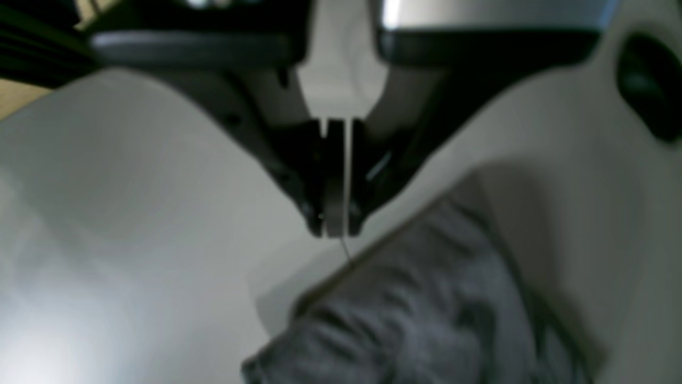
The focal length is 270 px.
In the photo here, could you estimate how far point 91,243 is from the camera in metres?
0.185

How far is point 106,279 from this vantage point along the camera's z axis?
0.623 feet

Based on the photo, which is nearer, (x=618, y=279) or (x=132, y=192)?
(x=132, y=192)

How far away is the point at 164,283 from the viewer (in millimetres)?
197

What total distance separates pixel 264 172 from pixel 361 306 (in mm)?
130

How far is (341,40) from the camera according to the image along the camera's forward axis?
20.2cm

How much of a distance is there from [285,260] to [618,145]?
30.6 cm

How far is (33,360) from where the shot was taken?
187 millimetres

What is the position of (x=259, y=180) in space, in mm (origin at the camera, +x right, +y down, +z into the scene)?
(-60, -7, 200)

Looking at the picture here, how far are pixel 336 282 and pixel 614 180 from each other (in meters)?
0.262

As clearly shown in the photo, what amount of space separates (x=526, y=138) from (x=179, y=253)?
0.283 metres

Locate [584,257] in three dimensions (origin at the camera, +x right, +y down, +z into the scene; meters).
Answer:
(0.215, 0.059, 0.252)

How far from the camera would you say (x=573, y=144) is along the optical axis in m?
0.243

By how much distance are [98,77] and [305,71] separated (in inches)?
4.91

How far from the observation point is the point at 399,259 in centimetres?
22.3

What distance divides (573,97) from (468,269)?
0.169 m

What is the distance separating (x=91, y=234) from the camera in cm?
18.5

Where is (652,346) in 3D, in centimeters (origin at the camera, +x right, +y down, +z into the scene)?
(33.0, 16.5, 27.8)

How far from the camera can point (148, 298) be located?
0.644 feet
